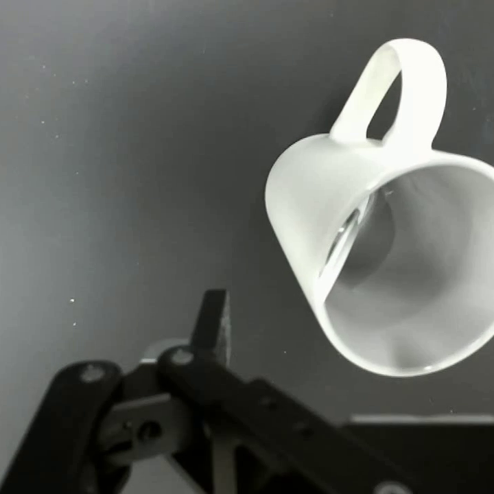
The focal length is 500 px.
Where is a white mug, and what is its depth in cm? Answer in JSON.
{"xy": [399, 217], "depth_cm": 30.1}
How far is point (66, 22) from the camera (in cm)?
24.3
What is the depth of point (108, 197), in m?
0.275
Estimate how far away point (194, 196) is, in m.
0.285
